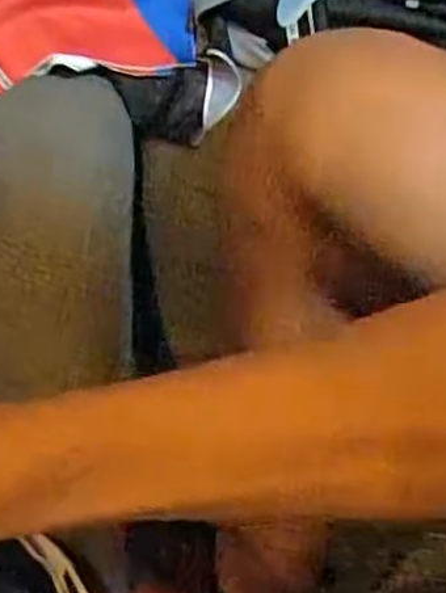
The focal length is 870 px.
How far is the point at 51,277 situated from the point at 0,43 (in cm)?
13.6

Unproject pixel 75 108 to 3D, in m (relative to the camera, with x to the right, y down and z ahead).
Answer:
(-0.082, -0.104, 0.471)

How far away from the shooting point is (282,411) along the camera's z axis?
0.248 metres

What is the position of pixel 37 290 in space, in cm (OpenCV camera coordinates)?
(-10.5, -0.3, 48.5)

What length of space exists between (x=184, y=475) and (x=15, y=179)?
0.894 feet

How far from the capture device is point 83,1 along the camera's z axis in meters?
0.489

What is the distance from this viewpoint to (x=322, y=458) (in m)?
0.254

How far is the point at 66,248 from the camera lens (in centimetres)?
48.3

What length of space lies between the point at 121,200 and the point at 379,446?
10.52 inches

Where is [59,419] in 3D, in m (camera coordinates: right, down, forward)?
(-0.043, 0.032, 0.228)

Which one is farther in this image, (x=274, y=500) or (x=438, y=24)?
(x=438, y=24)

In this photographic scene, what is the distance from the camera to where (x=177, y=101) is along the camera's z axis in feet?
1.557

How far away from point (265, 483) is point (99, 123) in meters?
0.282

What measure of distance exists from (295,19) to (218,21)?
0.046 m

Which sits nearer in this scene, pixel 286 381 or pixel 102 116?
pixel 286 381

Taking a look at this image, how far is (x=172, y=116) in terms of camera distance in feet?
1.548

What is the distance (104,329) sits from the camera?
0.498m

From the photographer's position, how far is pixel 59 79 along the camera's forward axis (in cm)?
47.1

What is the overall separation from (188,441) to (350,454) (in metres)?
0.049

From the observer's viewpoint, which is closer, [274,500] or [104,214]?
[274,500]

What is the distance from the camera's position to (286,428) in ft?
0.816
